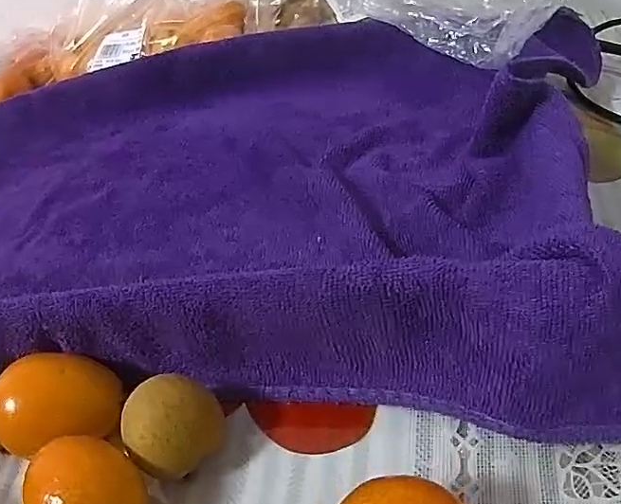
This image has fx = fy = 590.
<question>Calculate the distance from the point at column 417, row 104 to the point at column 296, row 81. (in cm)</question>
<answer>6.9 cm</answer>
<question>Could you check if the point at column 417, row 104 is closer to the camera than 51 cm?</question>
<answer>yes</answer>
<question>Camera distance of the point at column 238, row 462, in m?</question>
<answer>0.146 m</answer>
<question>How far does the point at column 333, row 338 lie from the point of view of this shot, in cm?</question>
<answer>14.0 cm</answer>
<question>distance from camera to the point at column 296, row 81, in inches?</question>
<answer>12.0 in</answer>
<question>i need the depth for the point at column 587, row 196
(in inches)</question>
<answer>6.0 in</answer>
